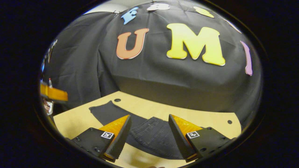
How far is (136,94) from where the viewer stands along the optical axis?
581 mm

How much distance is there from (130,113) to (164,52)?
437mm

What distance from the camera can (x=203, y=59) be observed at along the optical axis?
0.313 metres

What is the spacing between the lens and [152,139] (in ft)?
0.636

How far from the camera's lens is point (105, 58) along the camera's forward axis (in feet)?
1.917

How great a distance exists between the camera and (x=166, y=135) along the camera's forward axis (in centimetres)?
21.6

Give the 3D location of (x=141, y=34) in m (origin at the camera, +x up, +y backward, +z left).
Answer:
(0.456, -0.458, 0.070)

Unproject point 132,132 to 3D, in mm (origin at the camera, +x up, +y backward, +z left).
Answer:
(-197, -220, 65)

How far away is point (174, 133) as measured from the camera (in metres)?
0.091

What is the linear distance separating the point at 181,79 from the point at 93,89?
2.430 feet

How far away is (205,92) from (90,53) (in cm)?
95.9

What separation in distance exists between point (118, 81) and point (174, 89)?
1.473ft

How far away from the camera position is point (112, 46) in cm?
55.7

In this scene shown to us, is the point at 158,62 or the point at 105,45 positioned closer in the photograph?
the point at 158,62

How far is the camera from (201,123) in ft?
0.973

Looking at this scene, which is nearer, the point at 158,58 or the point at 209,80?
the point at 209,80
